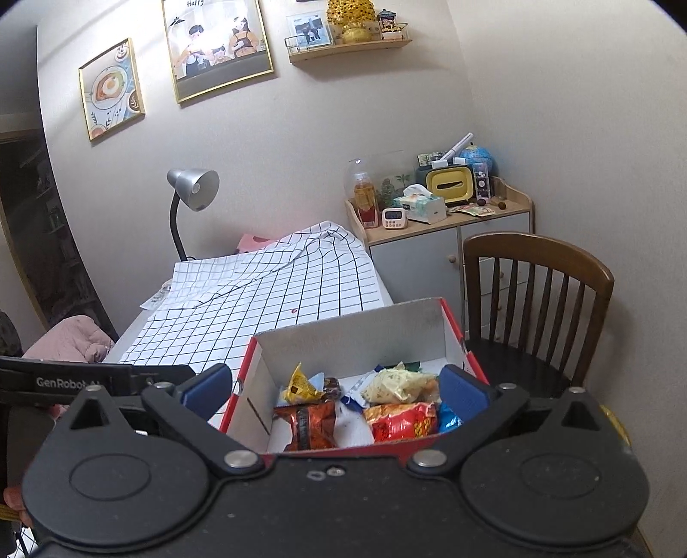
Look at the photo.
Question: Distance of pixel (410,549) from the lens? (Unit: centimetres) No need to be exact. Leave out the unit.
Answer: 3

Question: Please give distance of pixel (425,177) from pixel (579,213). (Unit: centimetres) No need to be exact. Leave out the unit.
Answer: 54

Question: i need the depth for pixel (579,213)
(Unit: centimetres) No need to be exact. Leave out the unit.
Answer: 70

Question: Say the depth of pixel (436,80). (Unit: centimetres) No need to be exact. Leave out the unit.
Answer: 102

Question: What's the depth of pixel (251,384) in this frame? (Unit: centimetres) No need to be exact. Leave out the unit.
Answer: 40

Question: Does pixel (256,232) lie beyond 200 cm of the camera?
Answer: No.

